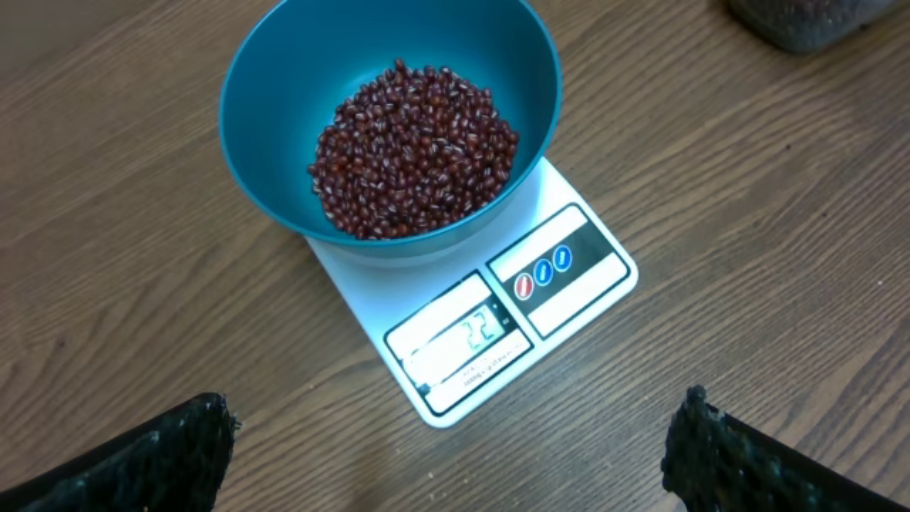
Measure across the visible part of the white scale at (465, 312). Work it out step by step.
True size ≈ 15.1 cm
Edge pixels: (371, 338), (584, 201)
Apparent size = √((584 - 371)² + (338 - 201)²) = 253 px
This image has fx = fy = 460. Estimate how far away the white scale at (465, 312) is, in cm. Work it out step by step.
Depth = focal length · true size / apparent size = 460 · 15.1 / 253 = 27.5 cm
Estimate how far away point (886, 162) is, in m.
0.30
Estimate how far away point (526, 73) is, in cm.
25.3
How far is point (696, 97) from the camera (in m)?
0.32
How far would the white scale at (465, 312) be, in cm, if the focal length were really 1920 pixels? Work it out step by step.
Depth = focal length · true size / apparent size = 1920 · 15.1 / 253 = 114.6 cm
